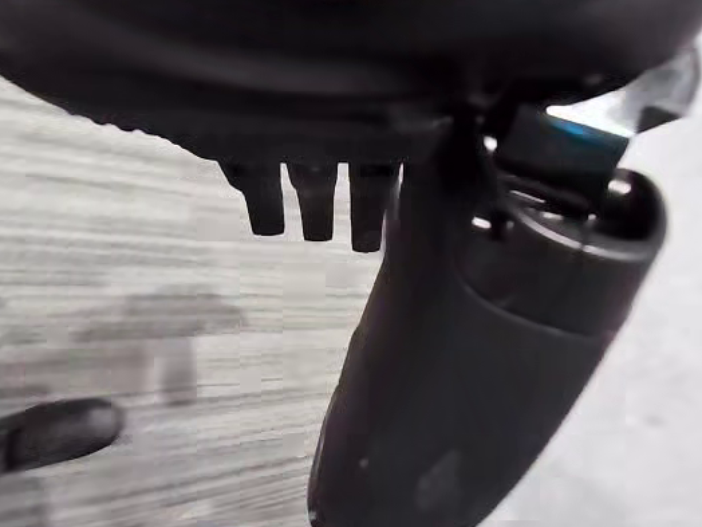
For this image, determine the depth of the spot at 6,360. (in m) roughly 0.553m
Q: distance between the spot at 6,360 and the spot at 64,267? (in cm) roughly 13.8cm
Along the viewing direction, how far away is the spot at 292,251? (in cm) roughly 75.7cm
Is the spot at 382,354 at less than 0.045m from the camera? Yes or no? no
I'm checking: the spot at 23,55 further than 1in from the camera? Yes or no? yes
